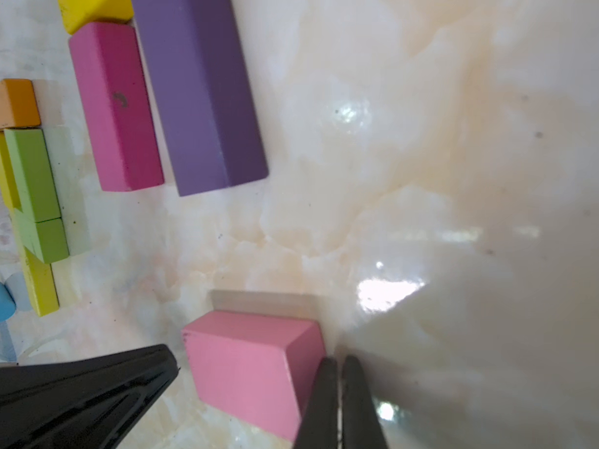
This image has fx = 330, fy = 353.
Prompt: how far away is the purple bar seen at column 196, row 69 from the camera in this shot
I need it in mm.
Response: 92 mm

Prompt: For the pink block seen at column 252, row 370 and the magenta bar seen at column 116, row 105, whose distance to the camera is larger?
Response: the magenta bar

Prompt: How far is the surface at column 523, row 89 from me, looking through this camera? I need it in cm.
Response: 5.3 cm

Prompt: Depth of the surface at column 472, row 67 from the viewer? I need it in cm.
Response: 5.8 cm

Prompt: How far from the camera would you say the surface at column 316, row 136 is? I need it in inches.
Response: 3.5 in

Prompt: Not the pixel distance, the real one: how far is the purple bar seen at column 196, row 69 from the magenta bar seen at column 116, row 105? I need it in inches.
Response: 2.4 in

